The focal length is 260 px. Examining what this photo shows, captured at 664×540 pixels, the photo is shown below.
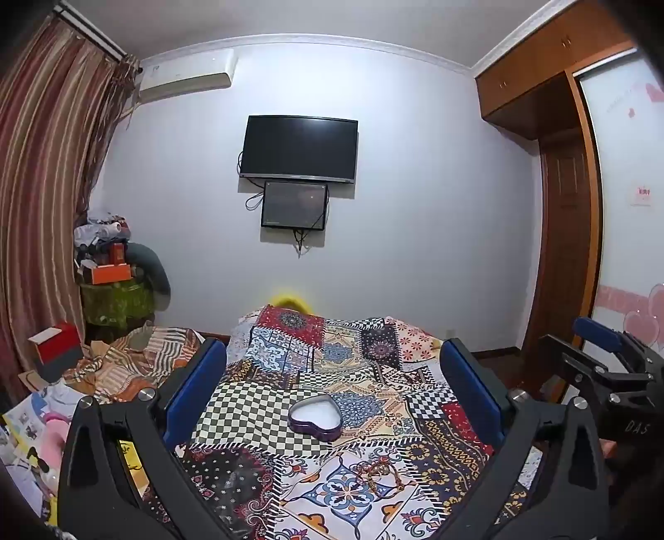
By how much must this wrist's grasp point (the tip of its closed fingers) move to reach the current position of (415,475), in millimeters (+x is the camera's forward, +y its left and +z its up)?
(129, -118, -261)

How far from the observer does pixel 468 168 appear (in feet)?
5.394

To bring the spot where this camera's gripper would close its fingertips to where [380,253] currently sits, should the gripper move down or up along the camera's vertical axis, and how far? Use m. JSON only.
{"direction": "up", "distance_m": 0.130}

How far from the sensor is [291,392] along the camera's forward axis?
1.640ft

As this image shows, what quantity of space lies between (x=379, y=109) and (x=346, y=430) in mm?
1844

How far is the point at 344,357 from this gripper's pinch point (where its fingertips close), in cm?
76.4

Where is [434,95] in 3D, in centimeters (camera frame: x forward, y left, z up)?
(155.4, -79.8, 134.8)

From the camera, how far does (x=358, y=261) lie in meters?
1.670

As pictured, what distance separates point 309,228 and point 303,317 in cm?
70.3

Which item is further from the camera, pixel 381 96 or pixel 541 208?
pixel 541 208

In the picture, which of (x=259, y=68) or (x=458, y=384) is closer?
(x=458, y=384)

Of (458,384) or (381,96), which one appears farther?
(381,96)

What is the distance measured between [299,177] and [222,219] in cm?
57.8

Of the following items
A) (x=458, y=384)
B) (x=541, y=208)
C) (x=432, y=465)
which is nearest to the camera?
(x=458, y=384)

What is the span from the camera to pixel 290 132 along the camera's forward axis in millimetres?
1453

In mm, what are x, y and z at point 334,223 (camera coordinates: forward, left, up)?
(1624, -9, 283)

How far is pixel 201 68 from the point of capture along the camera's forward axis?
1.257 meters

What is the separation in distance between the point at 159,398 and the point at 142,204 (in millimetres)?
2027

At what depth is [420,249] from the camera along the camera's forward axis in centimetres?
169.2

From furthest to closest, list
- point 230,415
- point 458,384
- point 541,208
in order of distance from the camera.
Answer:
point 541,208 > point 230,415 > point 458,384

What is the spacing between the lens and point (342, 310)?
5.616ft

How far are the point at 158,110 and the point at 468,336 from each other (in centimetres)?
313.3

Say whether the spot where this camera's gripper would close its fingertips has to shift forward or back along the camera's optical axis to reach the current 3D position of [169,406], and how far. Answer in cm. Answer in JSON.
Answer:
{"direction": "back", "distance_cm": 6.8}

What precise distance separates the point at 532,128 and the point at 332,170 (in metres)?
1.825

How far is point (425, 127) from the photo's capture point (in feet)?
5.189

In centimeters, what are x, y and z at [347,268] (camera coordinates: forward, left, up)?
(167.2, -9.6, -0.7)

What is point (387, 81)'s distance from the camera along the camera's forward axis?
4.965 ft
